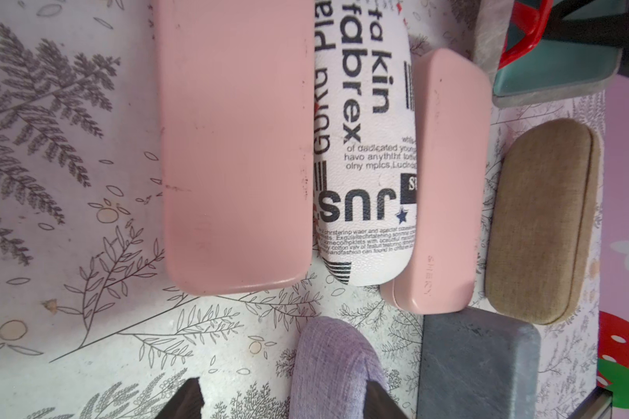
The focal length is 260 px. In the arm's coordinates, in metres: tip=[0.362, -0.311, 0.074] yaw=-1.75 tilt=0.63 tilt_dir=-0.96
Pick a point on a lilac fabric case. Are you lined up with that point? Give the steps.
Lilac fabric case: pixel (329, 364)
Spot straight below the gripper: (242, 330)
Gap right in the picture ~ 0.031 m
Gap up in the picture ~ -0.008 m
Picture right, in the arm's axes = (cos(yaw), sin(yaw)) = (cos(-1.75), sin(-1.75)) = (-0.178, -0.984)
Picture up, in the arm's axes = (-sin(yaw), cos(yaw)) = (0.984, -0.178)
Move = gap right * picture right + gap up * picture up = 0.031 * (-0.178, -0.984) + (-0.008) * (0.984, -0.178) = (-0.013, -0.029) m
New position = tip + move = (0.362, -0.311) + (-0.013, -0.029) = (0.349, -0.340) m
Length of the move = sqrt((-0.013)**2 + (-0.029)**2) = 0.032 m
Lined up (within 0.02 m)? 0.032 >= 0.02, so no
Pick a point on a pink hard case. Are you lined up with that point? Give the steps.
Pink hard case: pixel (447, 181)
Spot straight below the gripper: (242, 330)
Gap right in the picture ~ 0.129 m
Gap up in the picture ~ 0.083 m
Picture right, in the arm's axes = (cos(yaw), sin(yaw)) = (cos(-1.75), sin(-1.75)) = (-0.178, -0.984)
Picture up, in the arm's axes = (-sin(yaw), cos(yaw)) = (0.984, -0.178)
Move = gap right * picture right + gap up * picture up = 0.129 * (-0.178, -0.984) + 0.083 * (0.984, -0.178) = (0.059, -0.142) m
New position = tip + move = (0.362, -0.311) + (0.059, -0.142) = (0.421, -0.453) m
Length of the move = sqrt(0.059**2 + (-0.142)**2) = 0.154 m
Lined up (within 0.02 m)? 0.154 >= 0.02, so no
